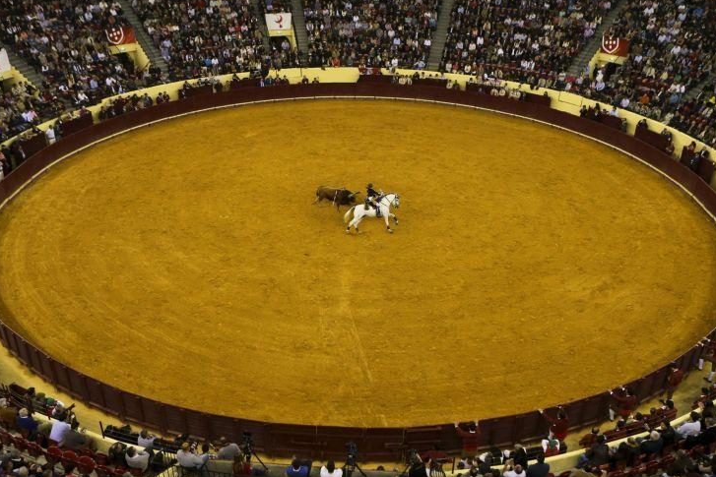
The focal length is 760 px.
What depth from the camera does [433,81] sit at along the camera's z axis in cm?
4370

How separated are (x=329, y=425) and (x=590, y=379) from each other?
24.2 ft

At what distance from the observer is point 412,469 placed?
1522 cm

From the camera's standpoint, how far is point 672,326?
76.6 feet

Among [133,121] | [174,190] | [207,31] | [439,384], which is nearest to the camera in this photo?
[439,384]

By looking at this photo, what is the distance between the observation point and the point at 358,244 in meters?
27.2

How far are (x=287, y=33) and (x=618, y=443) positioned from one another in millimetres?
35240

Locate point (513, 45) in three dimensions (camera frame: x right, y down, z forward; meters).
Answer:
(9.07, -11.25, 45.00)

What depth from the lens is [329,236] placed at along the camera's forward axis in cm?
2770

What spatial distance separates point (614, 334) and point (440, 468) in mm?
9431

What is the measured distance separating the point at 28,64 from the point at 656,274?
107ft

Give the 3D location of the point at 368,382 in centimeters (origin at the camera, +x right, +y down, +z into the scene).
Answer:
(29, 391, 2064)

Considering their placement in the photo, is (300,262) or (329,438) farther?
(300,262)

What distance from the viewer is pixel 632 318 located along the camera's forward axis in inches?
926

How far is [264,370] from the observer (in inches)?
826

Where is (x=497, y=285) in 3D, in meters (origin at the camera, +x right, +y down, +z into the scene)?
(4.55, 1.55, 24.86)

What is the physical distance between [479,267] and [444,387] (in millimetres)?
6561

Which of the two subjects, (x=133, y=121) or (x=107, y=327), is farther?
(x=133, y=121)

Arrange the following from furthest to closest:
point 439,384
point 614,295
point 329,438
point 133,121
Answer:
point 133,121, point 614,295, point 439,384, point 329,438

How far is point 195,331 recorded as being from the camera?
73.6 ft

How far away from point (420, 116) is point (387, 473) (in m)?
27.4

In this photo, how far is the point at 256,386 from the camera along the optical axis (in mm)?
20399

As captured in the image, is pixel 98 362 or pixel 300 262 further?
pixel 300 262
